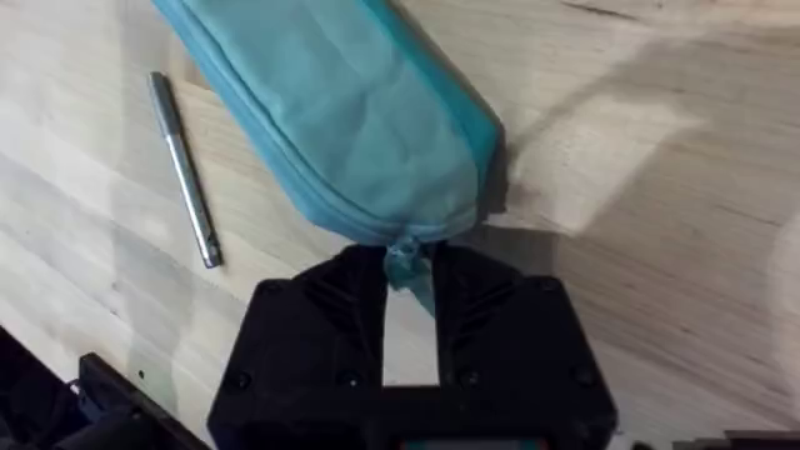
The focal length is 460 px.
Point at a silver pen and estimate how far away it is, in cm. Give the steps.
Position in the image: (159, 83)
Opposite edges: (154, 73), (214, 266)
Size in pixels = √((214 - 154)² + (266 - 73)²) = 202 px
Physical size ≈ 14.0 cm
Depth = focal length × physical size / size in pixels = 460 × 14.0 / 202 = 31.9 cm
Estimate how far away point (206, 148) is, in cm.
31.6
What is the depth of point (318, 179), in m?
0.172
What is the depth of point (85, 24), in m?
0.356
